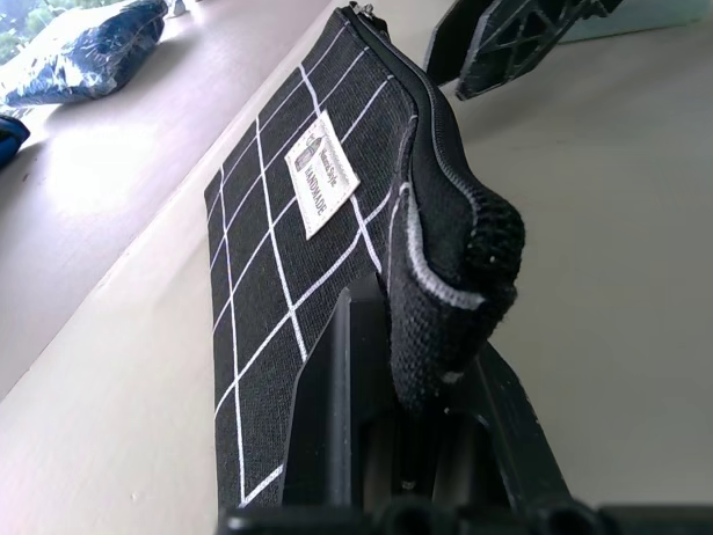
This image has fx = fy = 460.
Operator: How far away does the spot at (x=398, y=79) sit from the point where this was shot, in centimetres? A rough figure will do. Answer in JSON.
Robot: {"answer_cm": 13}
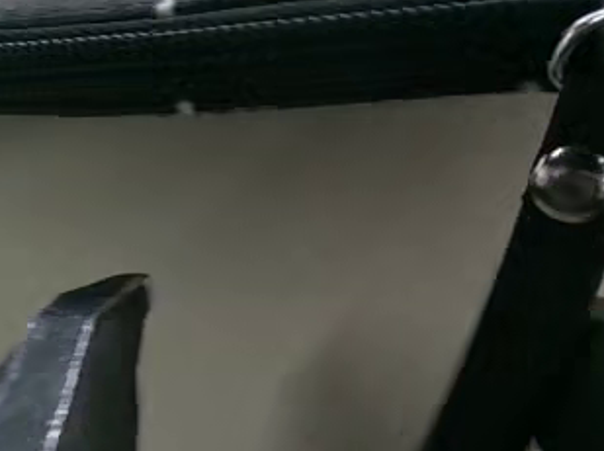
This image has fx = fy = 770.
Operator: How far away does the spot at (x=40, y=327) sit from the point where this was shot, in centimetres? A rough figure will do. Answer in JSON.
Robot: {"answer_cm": 8}
